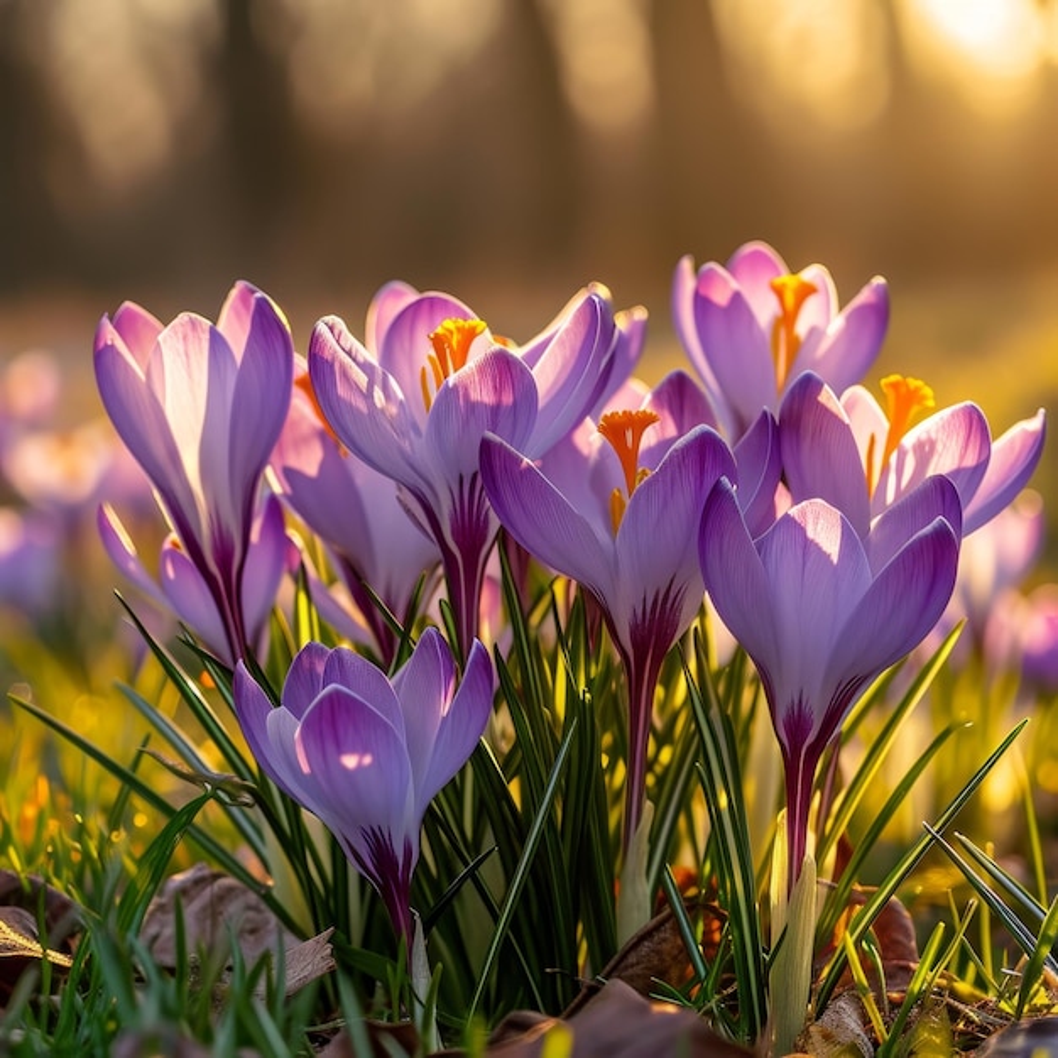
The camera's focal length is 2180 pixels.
Question: Farther one, the light purple petal at (x=259, y=398) or the dry brown leaf at (x=212, y=918)?
Answer: the dry brown leaf

Question: distance from the dry brown leaf at (x=212, y=918) to the orange stigma at (x=626, y=452)? A rough figure will do.
Answer: around 15 centimetres

Question: Along its longest axis, how long is the light purple petal at (x=259, y=398)? A rough figure will do.
Answer: around 4 centimetres

Question: What is the real-world size of the orange stigma at (x=626, y=452) at its longest? A rough figure will do.
Answer: around 2 centimetres

